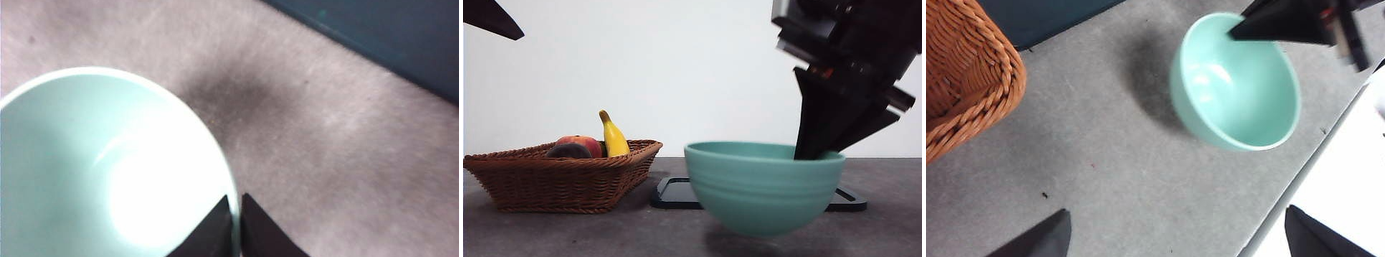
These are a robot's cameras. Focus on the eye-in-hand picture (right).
> How far must the arm move sideways so the gripper is aligned with the bowl at (1236, 82), in meters? Return JSON. Positive means right.
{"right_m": 0.054}
> distance camera the bowl at (1236, 82)
[meters] Return JSON.
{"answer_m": 0.371}
